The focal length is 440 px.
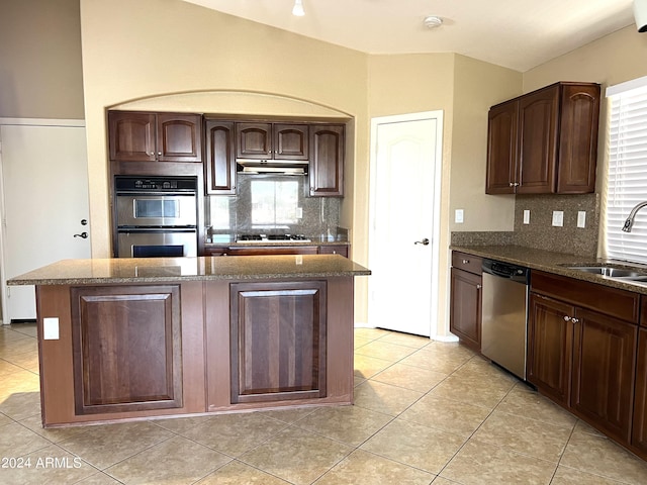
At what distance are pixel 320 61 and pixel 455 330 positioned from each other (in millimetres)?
2876

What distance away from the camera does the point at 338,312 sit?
2771mm

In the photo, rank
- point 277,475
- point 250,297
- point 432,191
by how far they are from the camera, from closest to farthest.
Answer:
1. point 277,475
2. point 250,297
3. point 432,191

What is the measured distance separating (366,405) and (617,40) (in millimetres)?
3086

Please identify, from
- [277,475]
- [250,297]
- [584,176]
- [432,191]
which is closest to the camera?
[277,475]

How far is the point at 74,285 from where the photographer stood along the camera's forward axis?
2445 millimetres

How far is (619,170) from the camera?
3111mm

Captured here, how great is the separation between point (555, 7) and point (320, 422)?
120 inches

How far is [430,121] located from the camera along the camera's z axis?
4.14 metres

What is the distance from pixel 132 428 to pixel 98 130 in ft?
8.95

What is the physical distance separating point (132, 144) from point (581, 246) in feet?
13.1

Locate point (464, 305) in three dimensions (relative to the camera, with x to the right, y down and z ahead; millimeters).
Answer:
(1257, 563, 3932)

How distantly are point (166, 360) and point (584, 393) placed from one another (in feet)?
7.98

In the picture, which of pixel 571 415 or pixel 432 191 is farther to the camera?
pixel 432 191

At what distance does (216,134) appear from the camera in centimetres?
446

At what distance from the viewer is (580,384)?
101 inches

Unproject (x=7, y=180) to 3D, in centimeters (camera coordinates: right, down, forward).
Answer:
(-327, -64, 457)

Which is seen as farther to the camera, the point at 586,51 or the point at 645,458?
the point at 586,51

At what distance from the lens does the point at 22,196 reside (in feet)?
15.1

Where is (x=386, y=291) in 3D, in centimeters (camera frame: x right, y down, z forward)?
(65, 50, 452)

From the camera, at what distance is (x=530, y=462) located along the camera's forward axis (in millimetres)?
2229

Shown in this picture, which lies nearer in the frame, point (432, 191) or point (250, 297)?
point (250, 297)

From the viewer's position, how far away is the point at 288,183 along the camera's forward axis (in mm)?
5008
